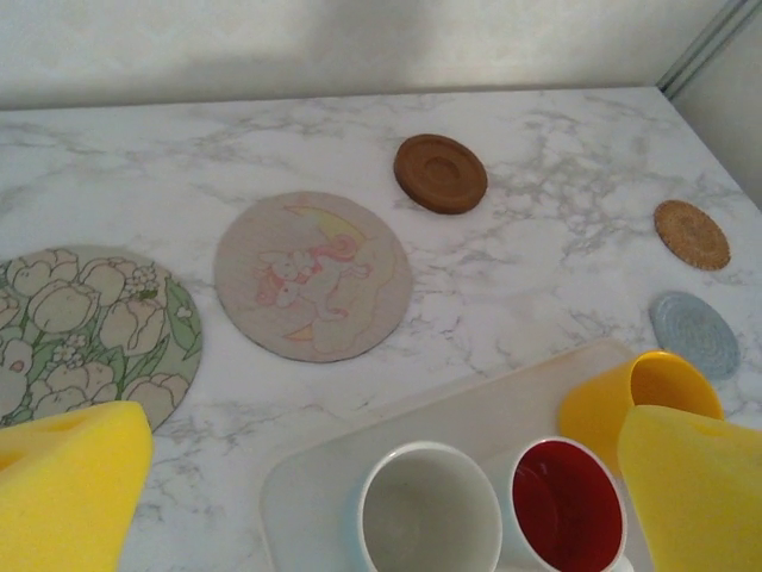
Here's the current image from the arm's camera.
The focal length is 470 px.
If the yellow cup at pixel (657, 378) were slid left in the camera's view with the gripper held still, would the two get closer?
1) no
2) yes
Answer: 2
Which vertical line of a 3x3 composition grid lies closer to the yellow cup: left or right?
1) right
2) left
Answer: 1
